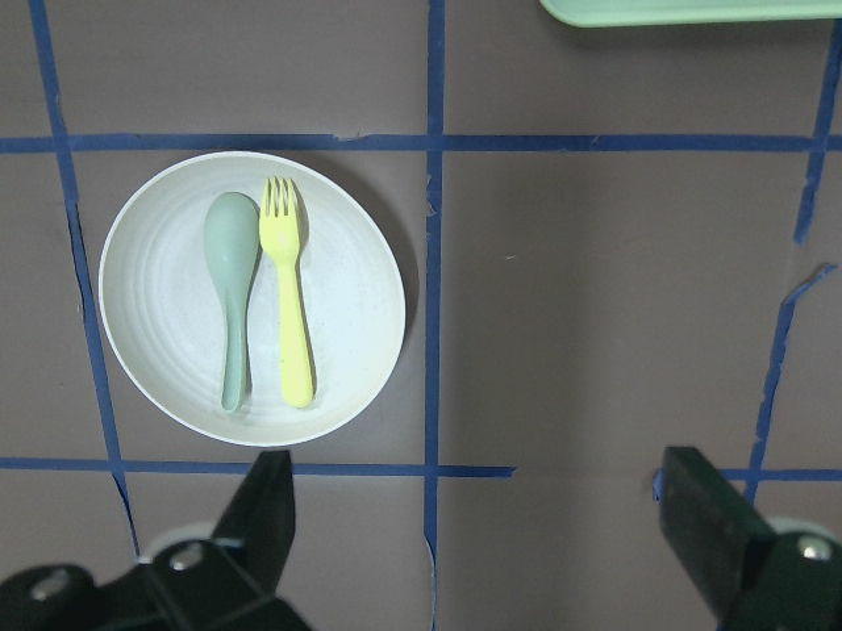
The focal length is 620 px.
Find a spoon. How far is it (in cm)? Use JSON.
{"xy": [233, 289], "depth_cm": 40.3}
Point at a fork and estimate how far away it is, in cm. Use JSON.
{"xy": [292, 316], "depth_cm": 41.0}
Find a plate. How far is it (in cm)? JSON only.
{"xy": [349, 303], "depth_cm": 41.8}
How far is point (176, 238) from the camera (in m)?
0.40
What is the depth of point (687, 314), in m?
0.41
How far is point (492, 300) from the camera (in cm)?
41.7
